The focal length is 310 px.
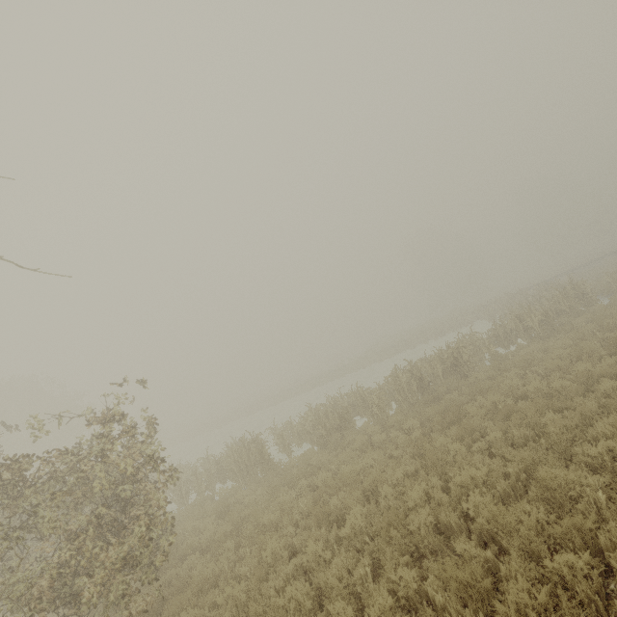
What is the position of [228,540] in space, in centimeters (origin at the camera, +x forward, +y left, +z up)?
(814, 212, -612)

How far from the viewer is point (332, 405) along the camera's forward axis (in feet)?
53.9

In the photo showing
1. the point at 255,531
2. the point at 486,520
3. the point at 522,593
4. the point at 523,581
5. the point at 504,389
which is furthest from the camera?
the point at 504,389

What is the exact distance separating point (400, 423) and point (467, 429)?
3.23 m

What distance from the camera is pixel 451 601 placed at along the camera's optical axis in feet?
13.8

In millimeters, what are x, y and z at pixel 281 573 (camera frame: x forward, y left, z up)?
(6082, 542, -5217)

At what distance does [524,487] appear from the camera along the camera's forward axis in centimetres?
601

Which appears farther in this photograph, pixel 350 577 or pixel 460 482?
pixel 460 482

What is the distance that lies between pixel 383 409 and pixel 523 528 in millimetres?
8825

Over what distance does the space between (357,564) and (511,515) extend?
277cm

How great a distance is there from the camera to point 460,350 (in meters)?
13.8

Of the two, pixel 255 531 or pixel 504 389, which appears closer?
pixel 255 531

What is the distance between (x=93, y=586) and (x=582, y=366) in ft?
42.5

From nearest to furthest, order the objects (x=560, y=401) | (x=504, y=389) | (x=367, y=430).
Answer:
(x=560, y=401) → (x=504, y=389) → (x=367, y=430)

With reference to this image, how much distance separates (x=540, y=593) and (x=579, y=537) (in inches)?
47.0

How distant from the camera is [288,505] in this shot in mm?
8711

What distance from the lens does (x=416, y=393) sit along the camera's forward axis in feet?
44.6

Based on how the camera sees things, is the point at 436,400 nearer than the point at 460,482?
No

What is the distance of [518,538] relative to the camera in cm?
449
